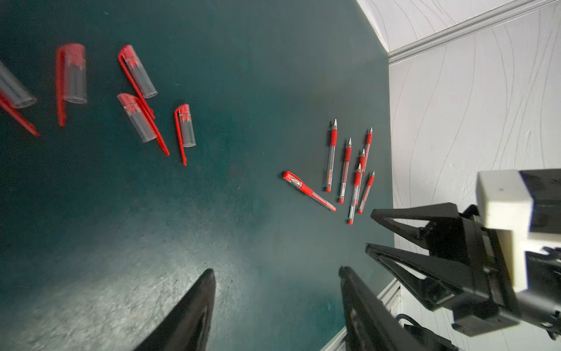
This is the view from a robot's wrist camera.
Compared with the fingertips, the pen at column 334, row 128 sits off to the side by 10.8 centimeters to the right.
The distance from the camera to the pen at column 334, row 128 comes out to 37.5 centimeters.
